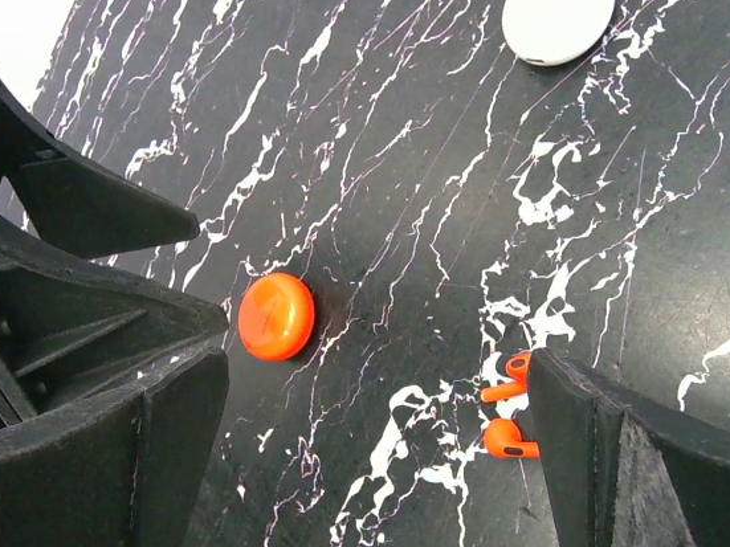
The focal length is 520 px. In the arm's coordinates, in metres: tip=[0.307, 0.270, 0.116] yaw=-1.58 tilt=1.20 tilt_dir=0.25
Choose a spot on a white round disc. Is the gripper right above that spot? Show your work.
White round disc: pixel (555, 17)
Going straight down, the gripper lands at: (500, 380)
Gap right in the picture ≈ 0.041 m
Gap up in the picture ≈ 0.158 m
Picture right, in the arm's axes = (cos(yaw), sin(yaw)) = (cos(-1.58), sin(-1.58)) = (-0.009, -1.000)
Picture up, in the arm's axes = (-sin(yaw), cos(yaw)) = (1.000, -0.009)
Move = gap right × picture right + gap up × picture up = 0.041 × (-0.009, -1.000) + 0.158 × (1.000, -0.009) = (0.158, -0.042) m
New position = tip + move = (0.307, 0.270) + (0.158, -0.042) = (0.465, 0.228) m
Length of the move = √(0.158² + (-0.042)²) = 0.163 m
Lined up (within 0.02 m)? 0.163 ≥ 0.02, so no
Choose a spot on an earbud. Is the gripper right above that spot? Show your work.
Earbud: pixel (502, 435)
Going straight down, the gripper lands at: (500, 380)
Gap right in the picture ≈ 0.002 m
Gap up in the picture ≈ -0.023 m
Picture right, in the arm's axes = (cos(yaw), sin(yaw)) = (cos(-1.58), sin(-1.58)) = (-0.009, -1.000)
Picture up, in the arm's axes = (-sin(yaw), cos(yaw)) = (1.000, -0.009)
Move = gap right × picture right + gap up × picture up = 0.002 × (-0.009, -1.000) + (-0.023) × (1.000, -0.009) = (-0.023, -0.002) m
New position = tip + move = (0.307, 0.270) + (-0.023, -0.002) = (0.284, 0.268) m
Length of the move = √((-0.023)² + (-0.002)²) = 0.023 m
Lined up (within 0.02 m)? 0.023 ≥ 0.02, so no
